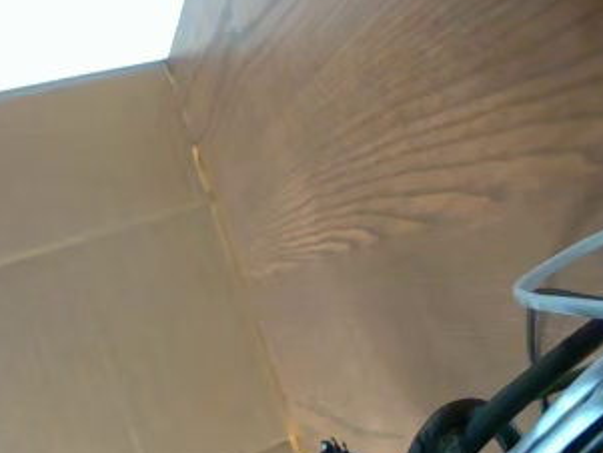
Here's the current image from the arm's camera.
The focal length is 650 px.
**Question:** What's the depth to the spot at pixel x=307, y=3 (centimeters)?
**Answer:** 50.7 centimeters

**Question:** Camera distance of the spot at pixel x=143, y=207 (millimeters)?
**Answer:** 974 millimeters

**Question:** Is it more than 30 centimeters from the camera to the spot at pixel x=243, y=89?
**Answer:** Yes

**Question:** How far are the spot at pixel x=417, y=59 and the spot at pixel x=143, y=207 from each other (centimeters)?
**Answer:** 66.0 centimeters

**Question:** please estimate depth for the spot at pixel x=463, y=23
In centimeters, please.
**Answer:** 33.7 centimeters

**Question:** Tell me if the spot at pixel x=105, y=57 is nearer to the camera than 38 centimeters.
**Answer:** No

